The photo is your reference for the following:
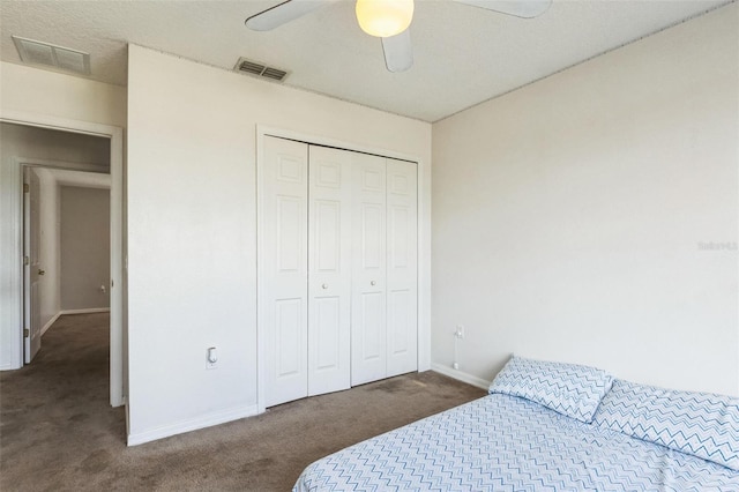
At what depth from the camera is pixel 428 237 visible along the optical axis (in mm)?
3783

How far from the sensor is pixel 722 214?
195 centimetres

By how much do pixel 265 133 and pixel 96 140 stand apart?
2.01 m

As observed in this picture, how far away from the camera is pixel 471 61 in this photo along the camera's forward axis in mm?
2549

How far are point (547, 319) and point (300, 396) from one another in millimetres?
2005

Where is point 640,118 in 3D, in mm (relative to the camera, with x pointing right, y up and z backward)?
(1647, 776, -2266)

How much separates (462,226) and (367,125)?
4.18 ft

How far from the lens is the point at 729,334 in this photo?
1917 mm

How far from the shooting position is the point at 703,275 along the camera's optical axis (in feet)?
6.60

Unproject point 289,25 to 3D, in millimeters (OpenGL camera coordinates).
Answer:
(-461, 1264, -2141)

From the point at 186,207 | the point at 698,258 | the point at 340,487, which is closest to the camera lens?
the point at 340,487

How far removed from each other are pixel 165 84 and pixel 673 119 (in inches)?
123

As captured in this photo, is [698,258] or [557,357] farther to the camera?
[557,357]

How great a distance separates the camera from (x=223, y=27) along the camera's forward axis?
2172 millimetres

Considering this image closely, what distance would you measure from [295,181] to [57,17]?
5.40 feet

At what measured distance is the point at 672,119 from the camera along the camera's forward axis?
2.13 meters

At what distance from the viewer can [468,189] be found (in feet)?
11.1

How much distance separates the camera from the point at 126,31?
220 centimetres

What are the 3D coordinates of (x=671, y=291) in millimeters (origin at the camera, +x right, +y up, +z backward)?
(1723, -260, -2125)

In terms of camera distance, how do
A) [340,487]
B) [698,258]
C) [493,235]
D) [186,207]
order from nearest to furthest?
[340,487] < [698,258] < [186,207] < [493,235]

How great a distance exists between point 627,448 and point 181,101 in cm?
325

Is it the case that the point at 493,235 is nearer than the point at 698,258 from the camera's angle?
No

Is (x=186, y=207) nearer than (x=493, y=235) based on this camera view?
Yes
